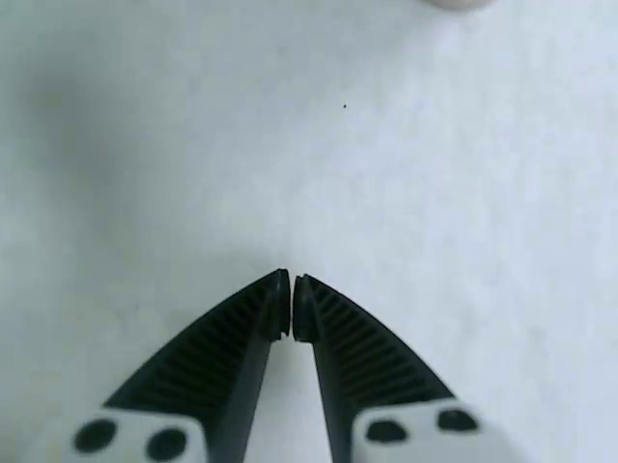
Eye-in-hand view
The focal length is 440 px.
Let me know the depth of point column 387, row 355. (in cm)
9.6 cm.

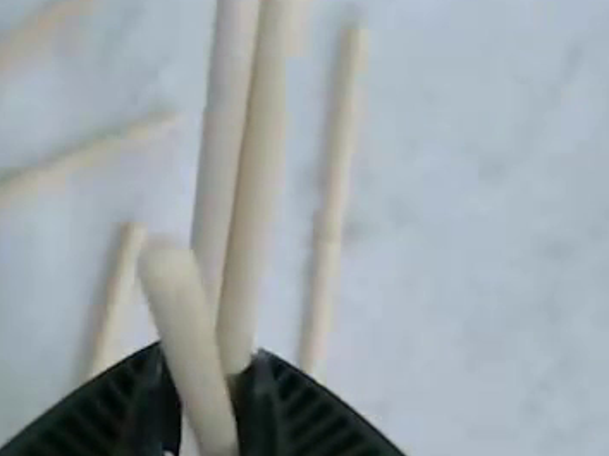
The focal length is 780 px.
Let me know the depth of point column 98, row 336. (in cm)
20.2 cm.

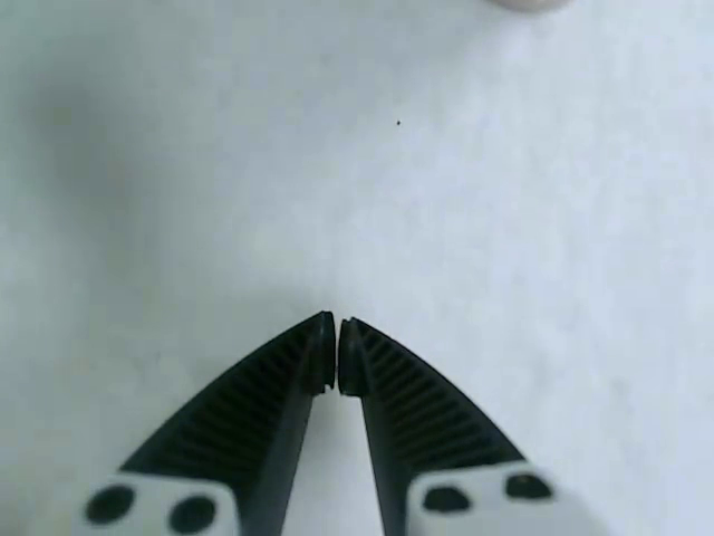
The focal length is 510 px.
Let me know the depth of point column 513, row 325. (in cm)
13.5 cm.

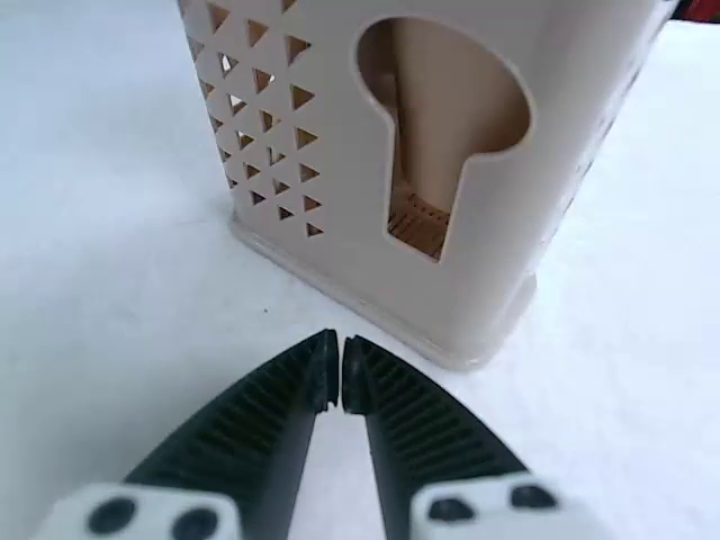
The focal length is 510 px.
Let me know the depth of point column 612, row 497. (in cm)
17.4 cm.

